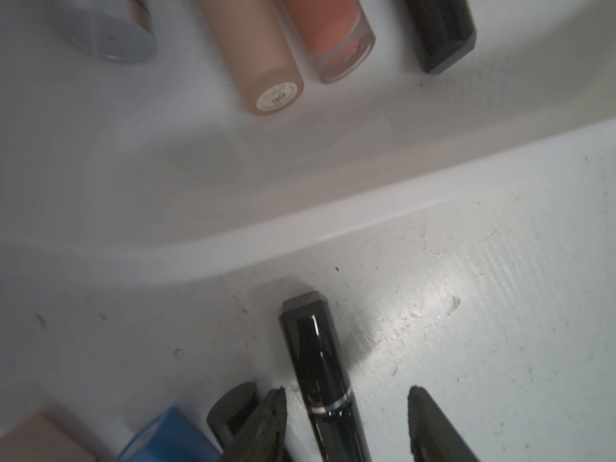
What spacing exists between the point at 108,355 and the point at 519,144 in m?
0.194

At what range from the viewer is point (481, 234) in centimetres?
11.5

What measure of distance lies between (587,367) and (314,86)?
7.89 inches

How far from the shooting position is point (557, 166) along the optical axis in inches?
4.56

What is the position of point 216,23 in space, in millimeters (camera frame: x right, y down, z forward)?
(-29, -62, 92)

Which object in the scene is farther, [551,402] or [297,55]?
[551,402]

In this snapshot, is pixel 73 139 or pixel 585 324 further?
pixel 585 324

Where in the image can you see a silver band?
(332,406)

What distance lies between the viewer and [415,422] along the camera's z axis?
0.075 meters

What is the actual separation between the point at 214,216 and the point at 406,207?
8.0 cm

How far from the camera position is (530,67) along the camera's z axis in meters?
0.110

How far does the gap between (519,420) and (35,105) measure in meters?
0.248

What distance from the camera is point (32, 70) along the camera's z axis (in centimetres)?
10.0

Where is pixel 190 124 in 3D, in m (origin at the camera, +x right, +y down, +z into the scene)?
(-0.042, -0.036, 0.103)

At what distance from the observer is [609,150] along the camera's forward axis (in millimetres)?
118

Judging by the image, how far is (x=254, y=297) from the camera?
0.109 m

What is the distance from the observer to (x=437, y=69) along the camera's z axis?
4.09 inches
